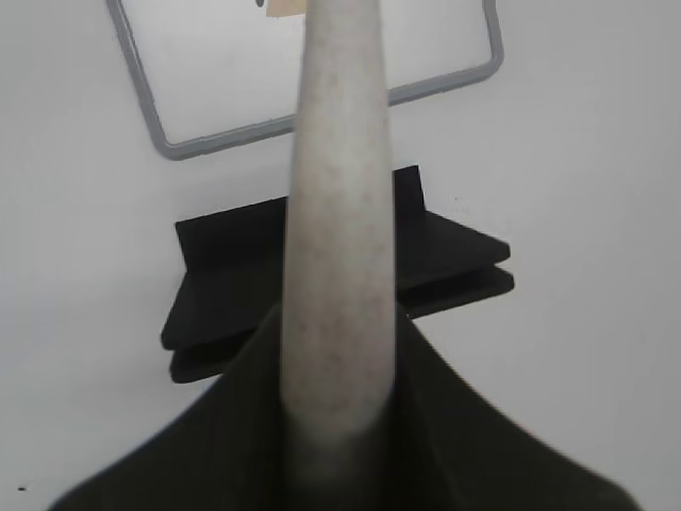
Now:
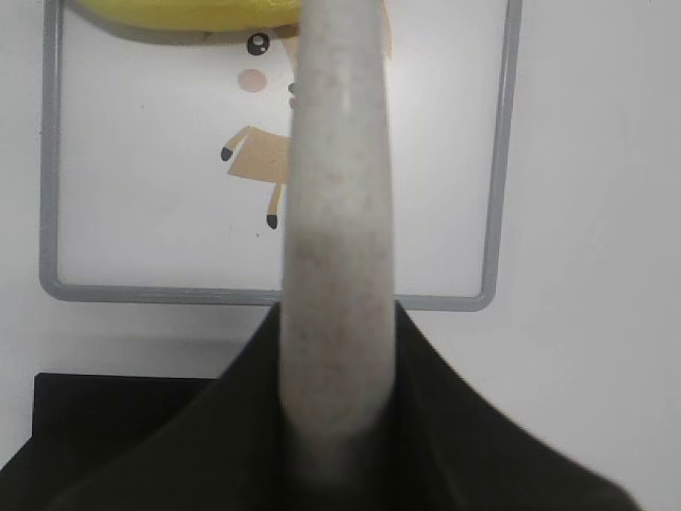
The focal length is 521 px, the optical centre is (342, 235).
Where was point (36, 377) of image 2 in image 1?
[176, 224]
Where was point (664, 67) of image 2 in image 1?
out of view
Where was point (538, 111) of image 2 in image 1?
out of view
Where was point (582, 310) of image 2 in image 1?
[576, 50]
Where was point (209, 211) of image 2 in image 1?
[261, 53]
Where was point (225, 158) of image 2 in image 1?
[260, 4]
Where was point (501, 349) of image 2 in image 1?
[520, 102]
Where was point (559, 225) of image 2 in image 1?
out of view
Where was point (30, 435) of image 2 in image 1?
[186, 271]
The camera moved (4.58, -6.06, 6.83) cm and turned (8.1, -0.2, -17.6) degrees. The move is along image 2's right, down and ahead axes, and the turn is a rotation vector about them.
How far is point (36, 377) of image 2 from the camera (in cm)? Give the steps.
In image 1: (176, 224)
Lens distortion: small
Without the rotation = (176, 224) rotated by (-8.1, 0.2, 17.6) degrees = (178, 247)
Shift in x = 178 - 36 = 142 px
Pixels from centre = 178 - 342 = -164 px
Depth = (focal length * move right - pixels from centre * move ahead) / shift = (521 * 4.58 - (-164) * 6.83) / 142 = (2386.18 - (-1120.12)) / 142 = 3506.3 / 142 = 24.7 cm
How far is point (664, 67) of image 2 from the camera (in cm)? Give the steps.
In image 1: out of view, so can't triangulate
Estimated depth ≈ 27.5 cm
